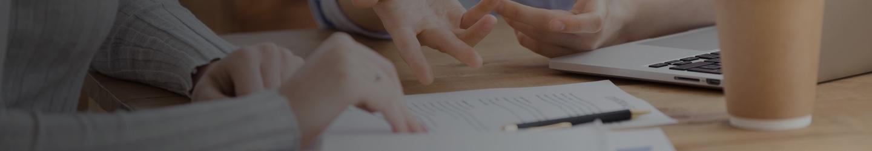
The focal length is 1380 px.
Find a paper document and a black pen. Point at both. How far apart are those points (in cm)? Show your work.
Paper document: at (505, 109), depth ≈ 112.3 cm
Black pen: at (578, 119), depth ≈ 104.1 cm
Offset across the image ≈ 5.1 cm
Depth offset = 112.3 - 104.1 = 8.2 cm
Total distance = sqrt(offset across the image^2 + depth offset^2) = sqrt(5.1^2 + 8.2^2) = 9.7 cm
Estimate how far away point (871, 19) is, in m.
1.224
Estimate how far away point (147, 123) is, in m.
0.924
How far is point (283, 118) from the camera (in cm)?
95.0
